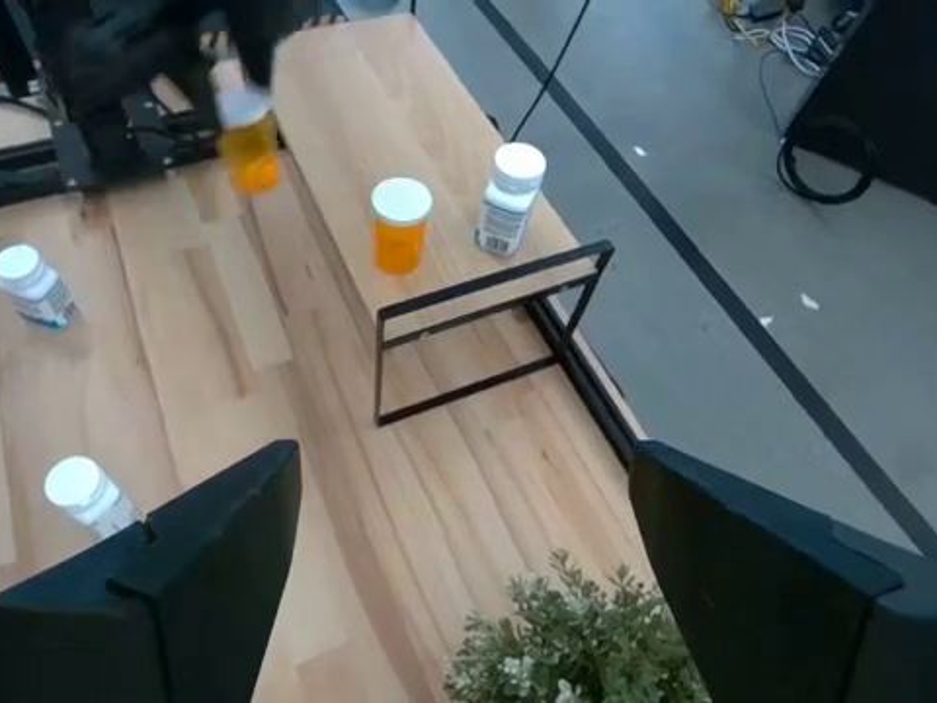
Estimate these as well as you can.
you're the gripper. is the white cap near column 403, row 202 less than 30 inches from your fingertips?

Yes.

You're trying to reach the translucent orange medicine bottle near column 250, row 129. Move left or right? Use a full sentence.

Relative to my fingers, the translucent orange medicine bottle near column 250, row 129 is on my left.

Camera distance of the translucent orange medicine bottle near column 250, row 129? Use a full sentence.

The range from the camera to the translucent orange medicine bottle near column 250, row 129 is 17.8 inches.

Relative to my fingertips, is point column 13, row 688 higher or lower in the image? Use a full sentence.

Point column 13, row 688 is lower in the image.

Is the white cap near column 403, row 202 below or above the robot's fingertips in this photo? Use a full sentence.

The white cap near column 403, row 202 appears above the robot's fingertips in the photo.

